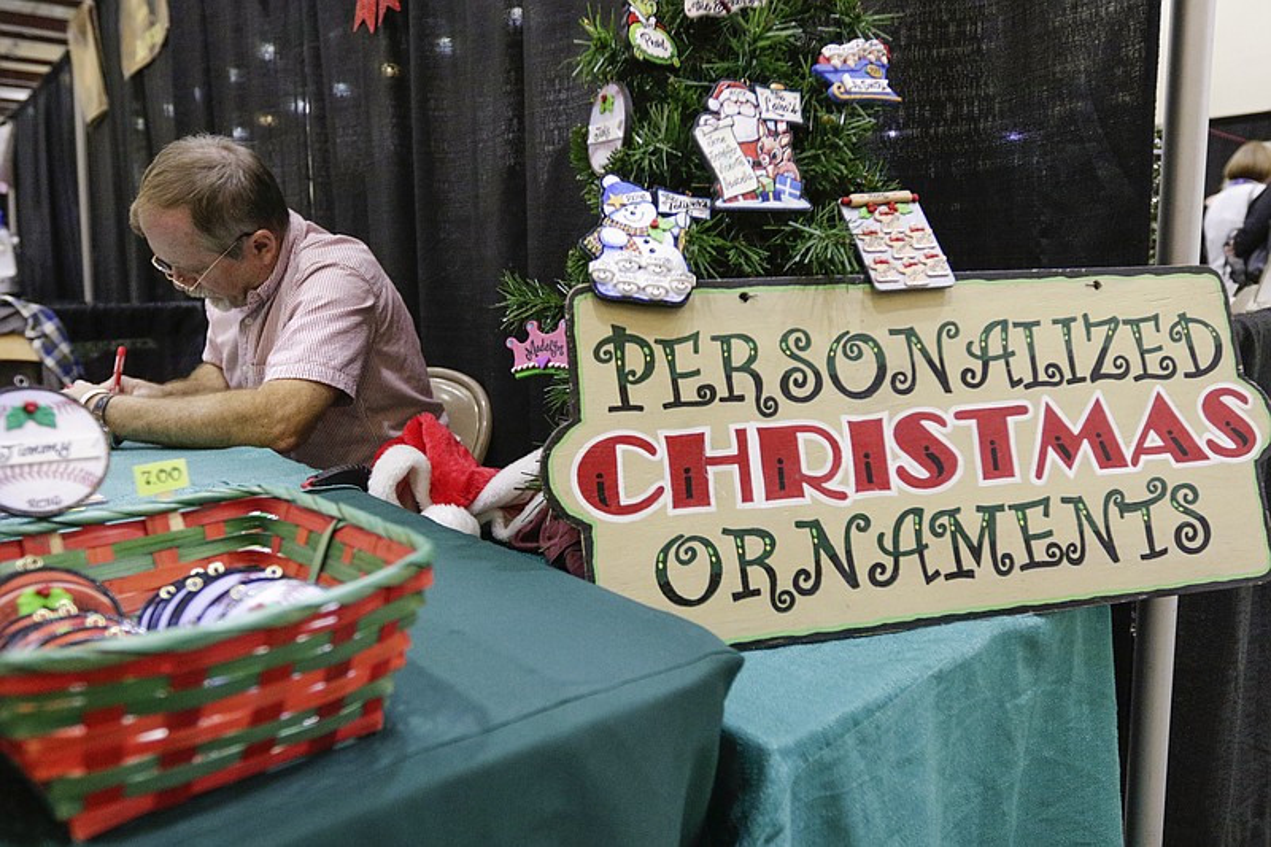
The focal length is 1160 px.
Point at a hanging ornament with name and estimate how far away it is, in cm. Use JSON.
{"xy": [637, 248], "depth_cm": 88.3}
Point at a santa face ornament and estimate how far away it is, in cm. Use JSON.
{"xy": [752, 146], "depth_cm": 91.0}
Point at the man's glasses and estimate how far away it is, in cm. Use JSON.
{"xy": [180, 272], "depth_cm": 160.0}
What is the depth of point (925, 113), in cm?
129.8
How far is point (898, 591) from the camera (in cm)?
90.5
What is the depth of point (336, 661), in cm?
58.1
